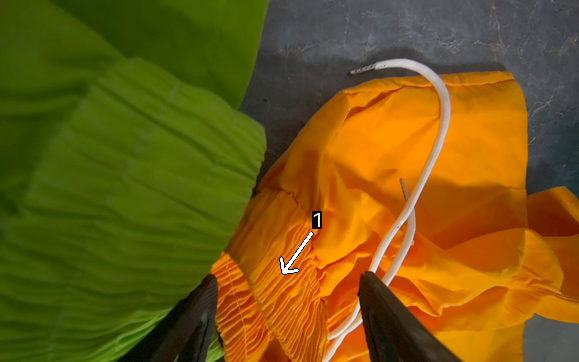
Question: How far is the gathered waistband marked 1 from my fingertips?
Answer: 1.3cm

